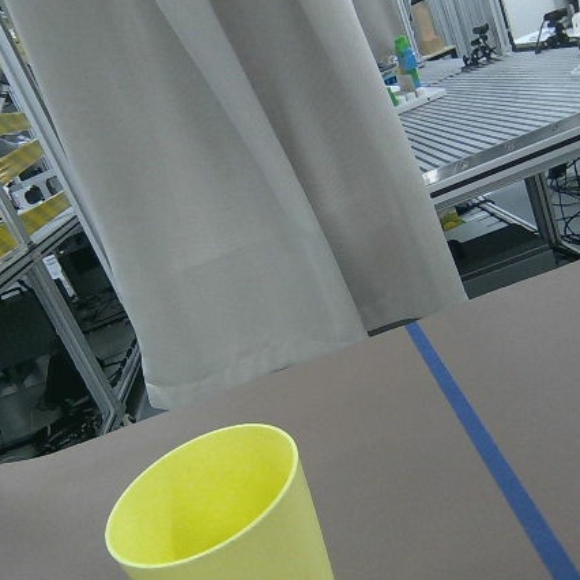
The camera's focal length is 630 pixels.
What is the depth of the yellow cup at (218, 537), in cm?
22.5
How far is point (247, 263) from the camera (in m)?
1.043
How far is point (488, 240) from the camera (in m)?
1.493
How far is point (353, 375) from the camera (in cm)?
47.3
